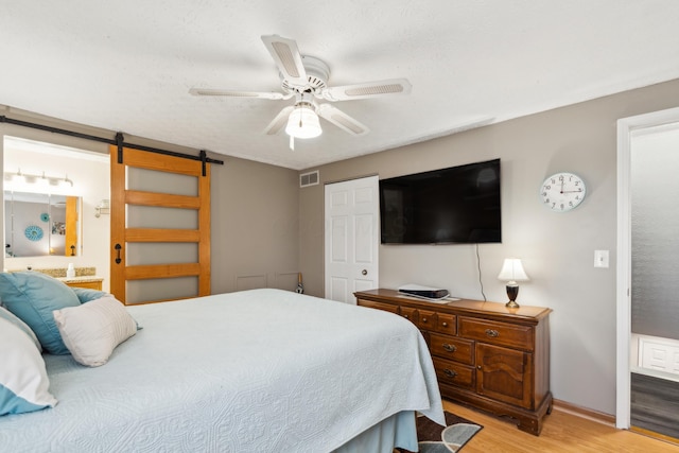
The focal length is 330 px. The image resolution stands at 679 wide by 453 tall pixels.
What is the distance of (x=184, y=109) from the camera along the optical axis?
2.81 meters

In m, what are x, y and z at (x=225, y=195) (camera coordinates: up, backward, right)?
(0.39, -4.22, -1.46)

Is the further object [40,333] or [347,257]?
[347,257]

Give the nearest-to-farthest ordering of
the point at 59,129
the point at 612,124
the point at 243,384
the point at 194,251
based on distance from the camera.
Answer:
the point at 243,384 < the point at 612,124 < the point at 59,129 < the point at 194,251

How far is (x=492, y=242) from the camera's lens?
118 inches

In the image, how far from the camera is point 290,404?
4.33 ft

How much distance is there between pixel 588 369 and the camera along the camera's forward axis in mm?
2535

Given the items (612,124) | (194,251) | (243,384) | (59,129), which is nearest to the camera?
(243,384)

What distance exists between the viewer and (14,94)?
99.7 inches

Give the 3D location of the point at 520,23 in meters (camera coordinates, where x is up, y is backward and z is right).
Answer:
(1.05, -1.71, 0.93)

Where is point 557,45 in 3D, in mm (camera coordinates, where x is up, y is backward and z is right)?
(1040, -1896, 1249)

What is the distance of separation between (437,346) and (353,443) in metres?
1.49

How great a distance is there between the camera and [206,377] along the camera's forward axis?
120 cm

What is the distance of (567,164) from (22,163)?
591cm

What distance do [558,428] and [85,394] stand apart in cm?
291

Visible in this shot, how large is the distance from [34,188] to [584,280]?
6.00 metres

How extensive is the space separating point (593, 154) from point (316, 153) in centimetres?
282

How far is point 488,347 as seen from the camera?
259 centimetres

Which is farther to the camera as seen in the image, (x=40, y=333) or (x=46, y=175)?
(x=46, y=175)

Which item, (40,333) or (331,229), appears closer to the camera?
(40,333)

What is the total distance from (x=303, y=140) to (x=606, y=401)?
11.5 ft

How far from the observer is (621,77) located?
2.28 meters

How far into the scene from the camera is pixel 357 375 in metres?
1.60
